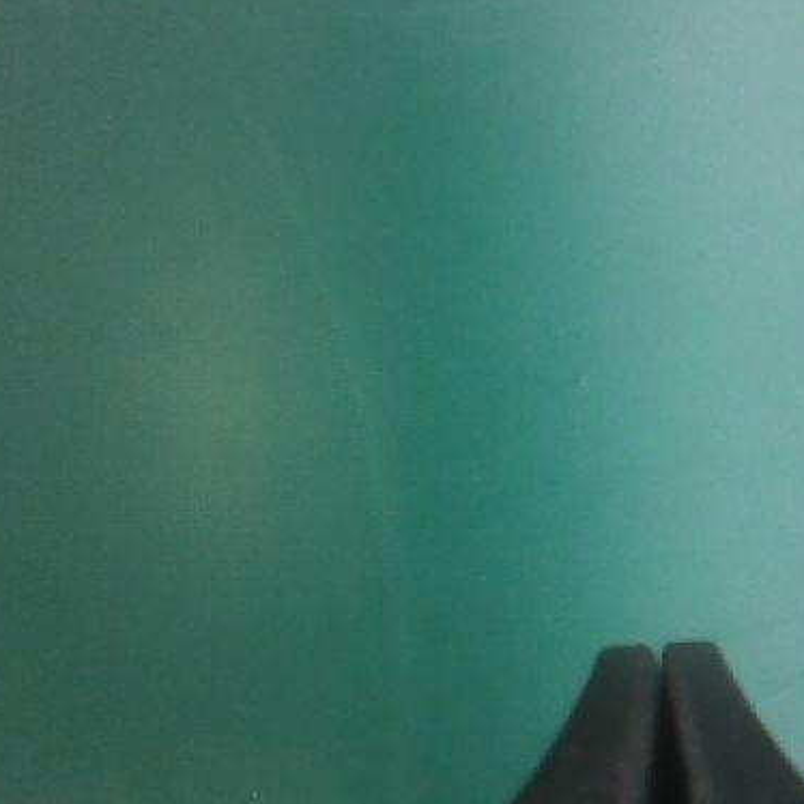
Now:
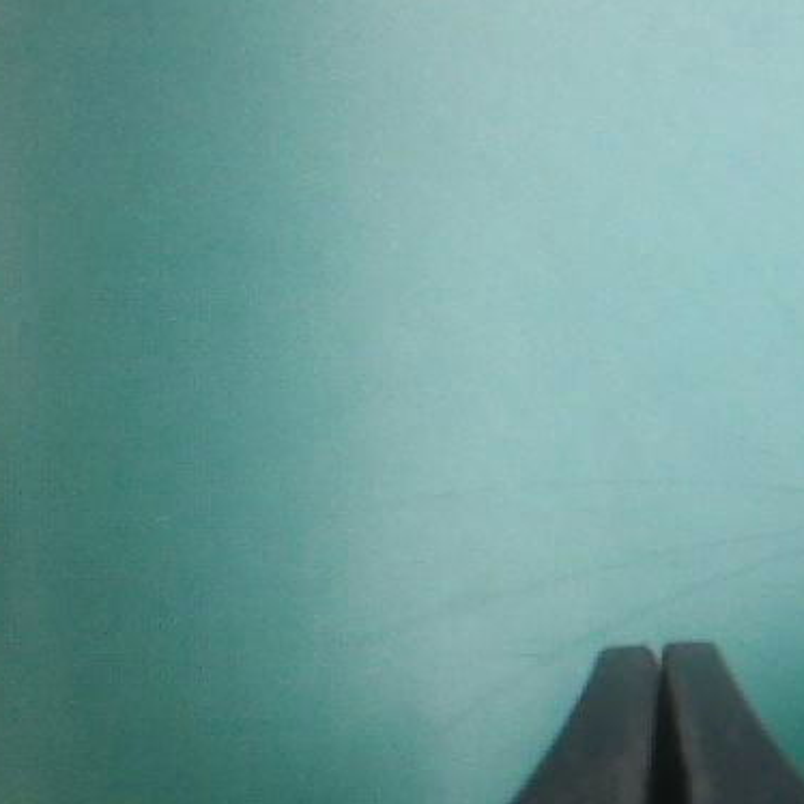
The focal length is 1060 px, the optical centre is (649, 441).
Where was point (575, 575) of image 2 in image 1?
[793, 617]
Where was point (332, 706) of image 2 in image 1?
hidden
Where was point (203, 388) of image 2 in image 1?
[505, 476]
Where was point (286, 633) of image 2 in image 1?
[566, 661]
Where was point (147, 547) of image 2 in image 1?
[468, 595]
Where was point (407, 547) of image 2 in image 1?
[656, 594]
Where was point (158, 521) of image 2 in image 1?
[475, 576]
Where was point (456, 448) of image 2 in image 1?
[693, 515]
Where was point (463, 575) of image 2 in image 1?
[700, 616]
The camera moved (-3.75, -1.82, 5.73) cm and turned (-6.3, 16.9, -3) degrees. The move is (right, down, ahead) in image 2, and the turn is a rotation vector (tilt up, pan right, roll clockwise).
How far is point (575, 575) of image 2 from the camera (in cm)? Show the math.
Match in image 1: (793, 617)
Lens distortion: small
Corrected for the turn = (793, 617) rotated by (6.3, -16.9, 3) degrees = (472, 498)
Parallax in x = 472 - 575 = -103 px
Pixels from centre = 472 - 649 = -177 px
Depth = (focal length × move right - pixels from centre × move ahead) / parallax = (1060 × (-3.75) - (-177) × 5.73) / (-103) = (-3975 - (-1014.21)) / (-103) = -2960.79 / (-103) = 28.7 cm
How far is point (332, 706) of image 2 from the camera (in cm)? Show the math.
Match in image 1: hidden, so can't triangulate
Depth ≈ 26.1 cm
